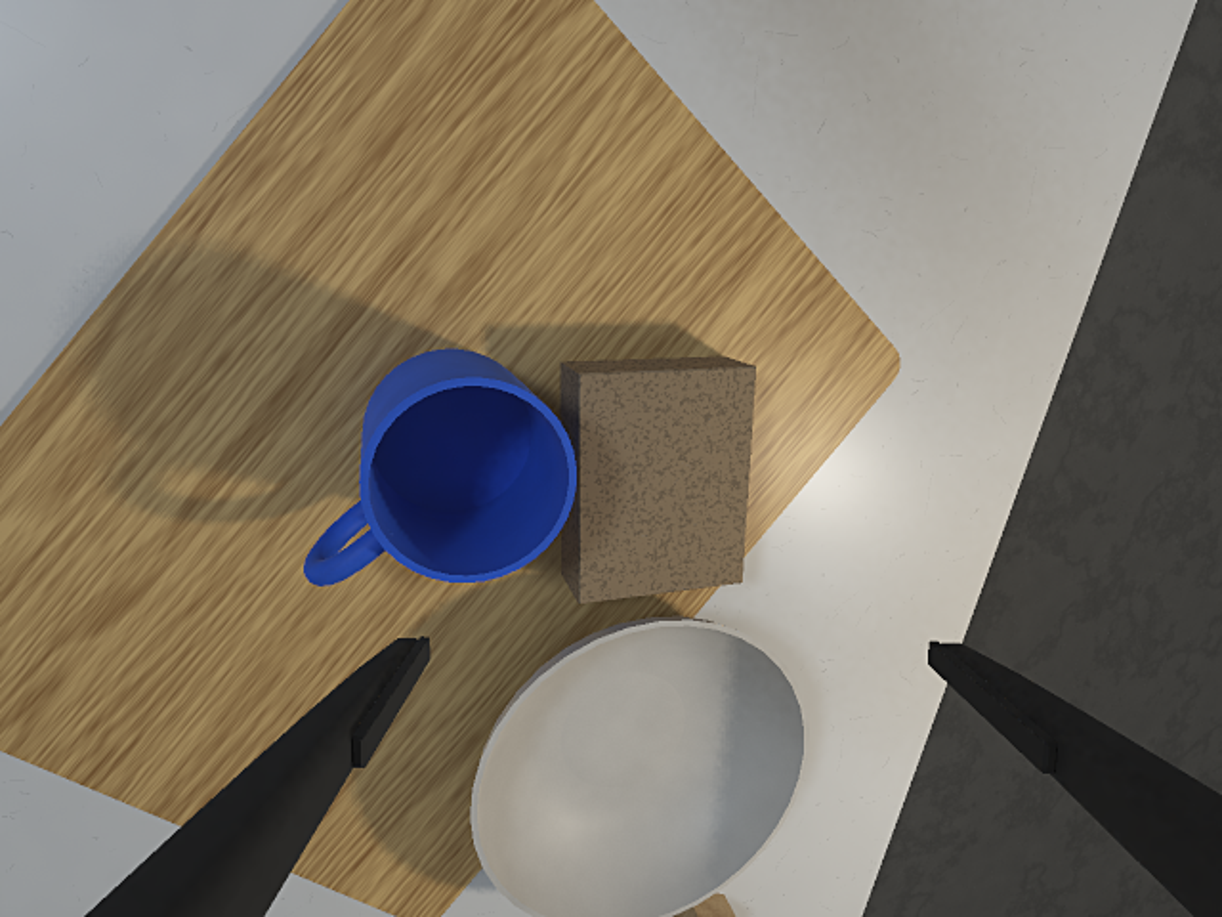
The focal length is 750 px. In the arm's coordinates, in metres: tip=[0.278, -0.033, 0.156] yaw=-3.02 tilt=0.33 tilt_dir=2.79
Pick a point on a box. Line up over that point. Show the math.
Box: pixel (655, 474)
Where the gripper would land: (499, 410)
Gap right in the image ≈ 0.064 m
Gap up in the image ≈ -0.026 m
Image right, in the arm's axes = (cos(yaw), sin(yaw)) = (cos(-3.02), sin(-3.02)) = (-0.993, -0.121)
Image up, in the arm's axes = (-sin(yaw), cos(yaw)) = (0.121, -0.993)
Move = gap right × image right + gap up × image up = 0.064 × (-0.993, -0.121) + (-0.026) × (0.121, -0.993) = (-0.067, 0.018) m
Goal = tip + move = (0.278, -0.033) + (-0.067, 0.018) = (0.211, -0.015) m
Distance to move = √((-0.067)² + 0.018²) = 0.069 m
Already lined up (within 0.02 m)? 0.069 ≥ 0.02, so no
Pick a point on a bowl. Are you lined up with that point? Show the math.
Bowl: pixel (638, 770)
Where the gripper would land: (499, 410)
Gap right in the image ≈ 0.071 m
Gap up in the image ≈ -0.208 m
Image right, in the arm's axes = (cos(yaw), sin(yaw)) = (cos(-3.02), sin(-3.02)) = (-0.993, -0.121)
Image up, in the arm's axes = (-sin(yaw), cos(yaw)) = (0.121, -0.993)
Move = gap right × image right + gap up × image up = 0.071 × (-0.993, -0.121) + (-0.208) × (0.121, -0.993) = (-0.096, 0.198) m
Goal = tip + move = (0.278, -0.033) + (-0.096, 0.198) = (0.182, 0.165) m
Distance to move = √((-0.096)² + 0.198²) = 0.220 m
Lined up (within 0.02 m)? 0.220 ≥ 0.02, so no
